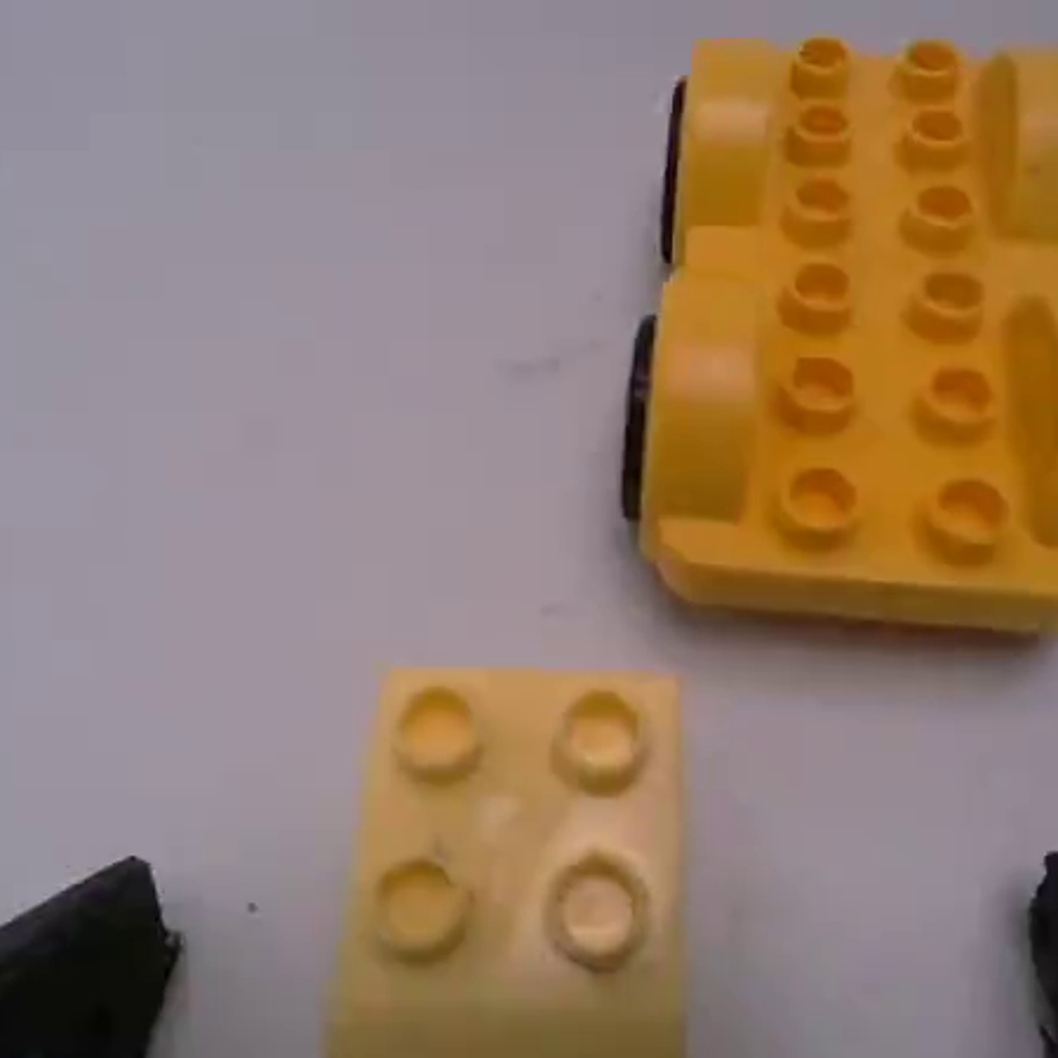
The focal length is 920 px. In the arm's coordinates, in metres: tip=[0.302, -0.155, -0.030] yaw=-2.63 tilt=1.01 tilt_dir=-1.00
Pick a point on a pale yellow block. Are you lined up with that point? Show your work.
Pale yellow block: pixel (511, 1045)
Where the gripper would land if it went straight down: (603, 906)
Gap right in the picture ≈ -0.006 m
Gap up in the picture ≈ -0.014 m
Picture right, in the arm's axes = (cos(yaw), sin(yaw)) = (cos(-2.63), sin(-2.63)) = (-0.872, -0.490)
Picture up, in the arm's axes = (-sin(yaw), cos(yaw)) = (0.490, -0.872)
Move = gap right × picture right + gap up × picture up = -0.006 × (-0.872, -0.490) + (-0.014) × (0.490, -0.872) = (-0.002, 0.015) m
New position = tip + move = (0.302, -0.155) + (-0.002, 0.015) = (0.300, -0.140) m
Distance to move = √((-0.002)² + 0.015²) = 0.015 m
Lined up (within 0.02 m)? 0.015 < 0.02, so yes
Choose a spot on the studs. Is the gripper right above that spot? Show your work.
Studs: pixel (600, 911)
Where the gripper would land if it went straight down: (603, 906)
Gap right in the picture ≈ 0.002 m
Gap up in the picture ≈ -0.003 m
Picture right, in the arm's axes = (cos(yaw), sin(yaw)) = (cos(-2.63), sin(-2.63)) = (-0.872, -0.490)
Picture up, in the arm's axes = (-sin(yaw), cos(yaw)) = (0.490, -0.872)
Move = gap right × picture right + gap up × picture up = 0.002 × (-0.872, -0.490) + (-0.003) × (0.490, -0.872) = (-0.003, 0.002) m
New position = tip + move = (0.302, -0.155) + (-0.003, 0.002) = (0.299, -0.153) m
Distance to move = √((-0.003)² + 0.002²) = 0.004 m
Lined up (within 0.02 m)? 0.004 < 0.02, so yes
